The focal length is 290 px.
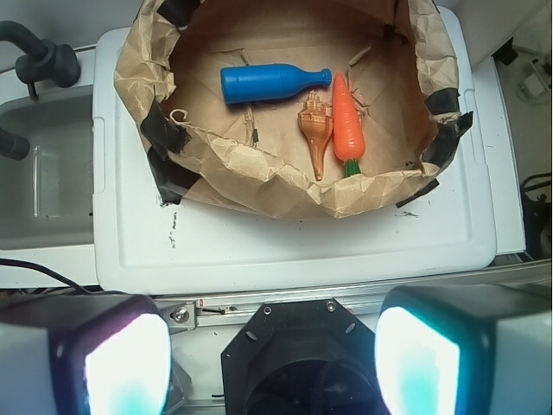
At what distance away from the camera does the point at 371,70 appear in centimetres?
32.1

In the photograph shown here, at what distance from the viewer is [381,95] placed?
0.317m

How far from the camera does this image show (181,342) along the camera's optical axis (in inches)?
12.70

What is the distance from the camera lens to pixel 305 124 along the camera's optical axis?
300 mm

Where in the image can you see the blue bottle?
[269, 84]

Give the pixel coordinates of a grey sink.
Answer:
(44, 172)

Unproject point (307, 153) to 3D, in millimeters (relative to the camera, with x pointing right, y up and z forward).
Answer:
(49, 64, 315)

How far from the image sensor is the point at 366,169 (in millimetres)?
311

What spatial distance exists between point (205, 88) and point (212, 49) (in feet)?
0.159

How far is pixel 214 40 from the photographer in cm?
32.4

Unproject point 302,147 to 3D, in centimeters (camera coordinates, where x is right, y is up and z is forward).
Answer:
(4.5, 7.1, 31.6)

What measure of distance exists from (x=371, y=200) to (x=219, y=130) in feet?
0.615

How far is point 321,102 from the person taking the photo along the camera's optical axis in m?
0.309

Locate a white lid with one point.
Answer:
(285,242)

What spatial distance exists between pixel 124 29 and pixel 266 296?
0.368 m

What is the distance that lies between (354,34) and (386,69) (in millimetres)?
58

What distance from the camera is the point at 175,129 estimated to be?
217 mm
